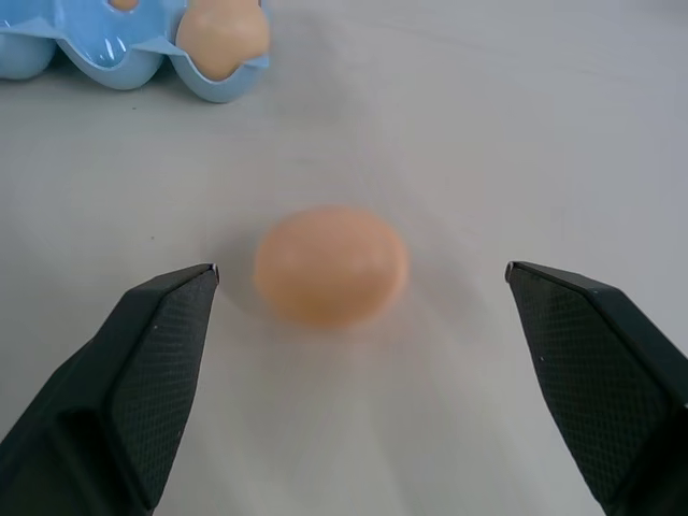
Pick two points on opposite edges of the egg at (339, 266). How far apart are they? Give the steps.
Physical size ≈ 5.1 cm
Opposite edges: (255, 266), (407, 266)
Size in pixels = 407 − 255 = 152 px
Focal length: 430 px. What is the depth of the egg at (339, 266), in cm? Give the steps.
Depth = focal length × physical size ÷ size in pixels = 430 × 5.1 ÷ 152 = 14.4 cm
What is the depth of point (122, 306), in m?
0.07
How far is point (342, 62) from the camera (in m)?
0.24
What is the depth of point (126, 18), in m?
0.19
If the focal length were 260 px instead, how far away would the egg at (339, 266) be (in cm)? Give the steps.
Depth = focal length × physical size ÷ size in pixels = 260 × 5.1 ÷ 152 = 8.7 cm
